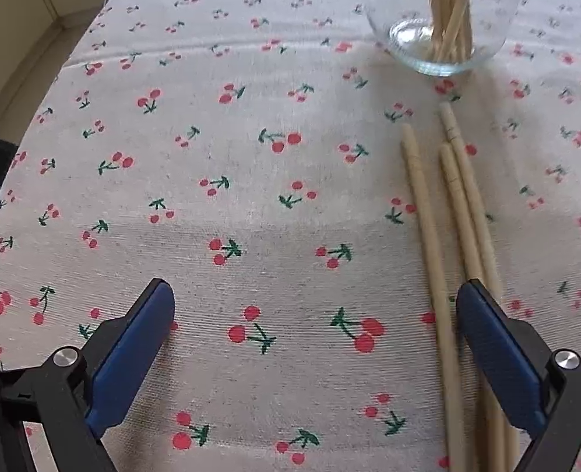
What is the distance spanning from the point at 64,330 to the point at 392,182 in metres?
0.150

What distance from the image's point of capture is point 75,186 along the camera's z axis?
0.154 m

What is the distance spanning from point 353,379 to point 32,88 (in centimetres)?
127.6

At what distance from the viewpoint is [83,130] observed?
171 mm

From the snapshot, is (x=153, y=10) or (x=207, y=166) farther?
(x=153, y=10)

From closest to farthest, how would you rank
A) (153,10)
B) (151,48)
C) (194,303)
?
(194,303)
(151,48)
(153,10)

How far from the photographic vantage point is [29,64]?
0.903 meters

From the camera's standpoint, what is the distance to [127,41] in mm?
204

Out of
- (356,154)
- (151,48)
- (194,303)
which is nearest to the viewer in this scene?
(194,303)

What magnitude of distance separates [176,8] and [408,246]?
231mm

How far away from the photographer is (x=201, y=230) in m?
0.140

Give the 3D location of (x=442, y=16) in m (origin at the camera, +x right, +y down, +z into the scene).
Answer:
(0.073, -0.104, 0.137)

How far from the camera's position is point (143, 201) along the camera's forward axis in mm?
147

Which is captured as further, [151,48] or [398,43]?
[151,48]

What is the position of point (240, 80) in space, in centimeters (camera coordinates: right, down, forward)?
(-2.7, -8.1, 17.5)

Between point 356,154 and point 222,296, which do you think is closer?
point 222,296

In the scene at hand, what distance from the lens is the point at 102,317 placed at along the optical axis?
0.126 meters

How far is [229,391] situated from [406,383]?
0.191ft

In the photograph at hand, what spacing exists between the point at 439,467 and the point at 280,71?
0.193 m

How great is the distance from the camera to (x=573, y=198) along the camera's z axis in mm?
129

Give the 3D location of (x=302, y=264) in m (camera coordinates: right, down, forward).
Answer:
(0.004, 0.010, 0.131)

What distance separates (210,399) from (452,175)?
0.417 ft

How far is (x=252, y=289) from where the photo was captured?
0.128 metres
